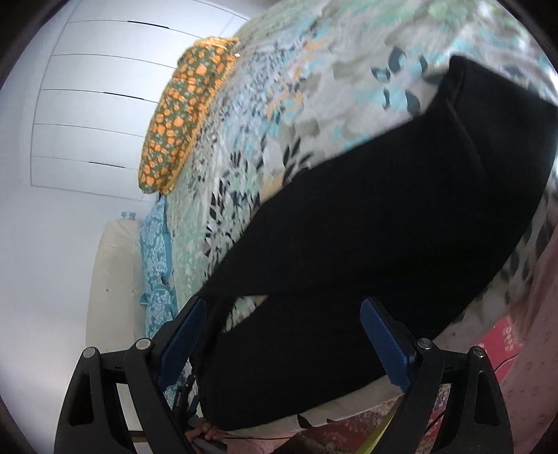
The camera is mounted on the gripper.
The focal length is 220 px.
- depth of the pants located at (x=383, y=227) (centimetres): 18
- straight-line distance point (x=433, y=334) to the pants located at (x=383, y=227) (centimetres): 11
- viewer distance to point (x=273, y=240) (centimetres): 31
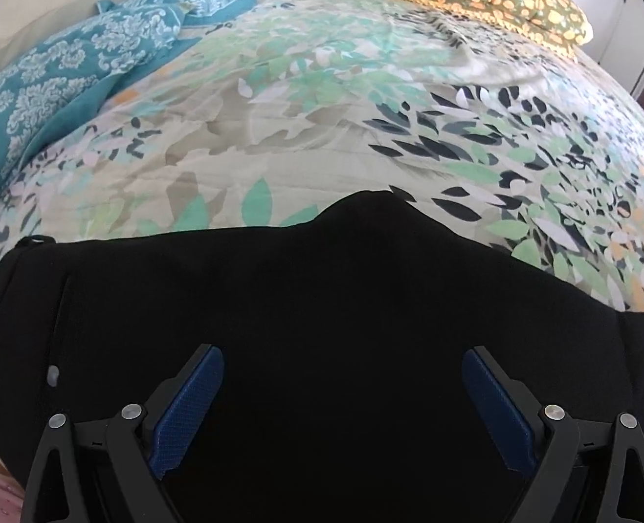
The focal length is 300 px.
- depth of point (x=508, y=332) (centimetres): 15
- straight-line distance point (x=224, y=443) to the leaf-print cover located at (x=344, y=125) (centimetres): 28
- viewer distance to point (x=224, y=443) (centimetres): 12
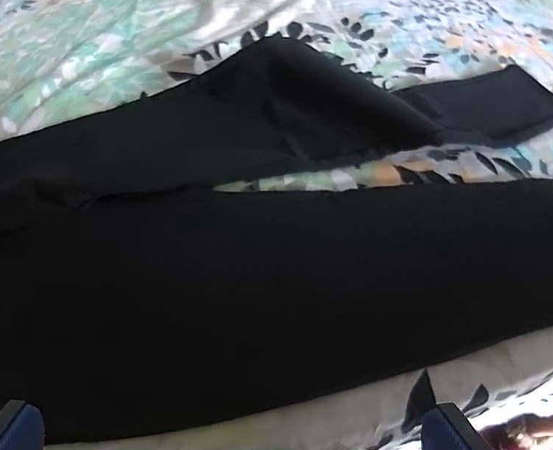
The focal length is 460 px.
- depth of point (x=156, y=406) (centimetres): 29
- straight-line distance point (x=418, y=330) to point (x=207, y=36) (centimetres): 55
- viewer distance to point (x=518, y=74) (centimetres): 58
